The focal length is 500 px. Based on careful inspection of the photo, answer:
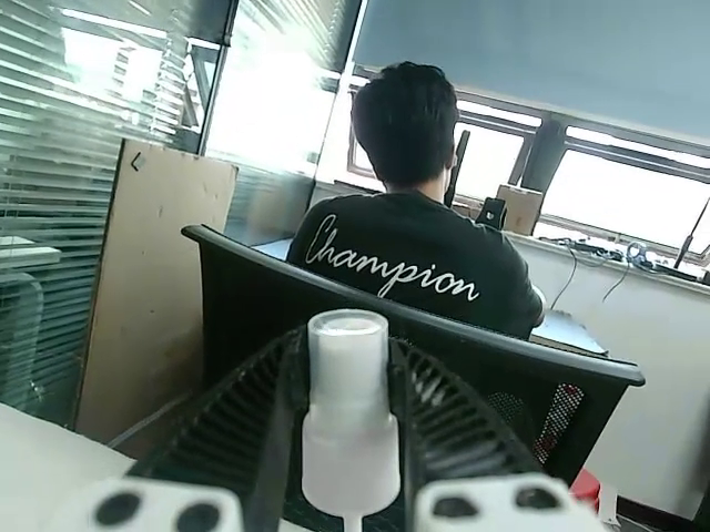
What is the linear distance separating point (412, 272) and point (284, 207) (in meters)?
0.981

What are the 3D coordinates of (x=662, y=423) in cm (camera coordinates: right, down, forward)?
(118.2, 61.7, 190.4)

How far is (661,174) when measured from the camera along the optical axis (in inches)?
76.50

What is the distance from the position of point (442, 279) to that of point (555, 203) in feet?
4.925

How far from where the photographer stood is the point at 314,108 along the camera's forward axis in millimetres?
1666

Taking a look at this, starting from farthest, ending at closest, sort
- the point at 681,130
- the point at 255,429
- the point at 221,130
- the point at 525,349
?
the point at 681,130 → the point at 221,130 → the point at 525,349 → the point at 255,429

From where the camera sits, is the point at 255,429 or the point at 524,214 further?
the point at 524,214

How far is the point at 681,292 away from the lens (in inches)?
74.03

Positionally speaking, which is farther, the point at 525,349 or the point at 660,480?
the point at 660,480

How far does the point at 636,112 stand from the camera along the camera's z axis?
1896 mm

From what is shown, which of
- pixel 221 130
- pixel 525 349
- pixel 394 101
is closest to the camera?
pixel 525 349

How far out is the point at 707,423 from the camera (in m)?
1.837

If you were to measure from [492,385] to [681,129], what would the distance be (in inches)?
73.70

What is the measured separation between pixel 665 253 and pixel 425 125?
5.167 feet

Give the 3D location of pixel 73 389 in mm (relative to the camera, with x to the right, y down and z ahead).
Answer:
(-512, 240, 939)

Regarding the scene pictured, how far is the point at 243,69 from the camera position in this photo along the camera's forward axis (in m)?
1.228

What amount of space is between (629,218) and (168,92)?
1774mm

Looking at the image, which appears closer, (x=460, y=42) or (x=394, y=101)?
(x=394, y=101)

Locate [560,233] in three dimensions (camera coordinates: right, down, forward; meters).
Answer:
(0.852, -0.110, 2.040)

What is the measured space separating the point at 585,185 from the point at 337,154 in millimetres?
1009

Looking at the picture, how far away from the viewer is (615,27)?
1888mm

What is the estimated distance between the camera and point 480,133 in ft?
6.884

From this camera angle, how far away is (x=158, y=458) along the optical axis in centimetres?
8.6
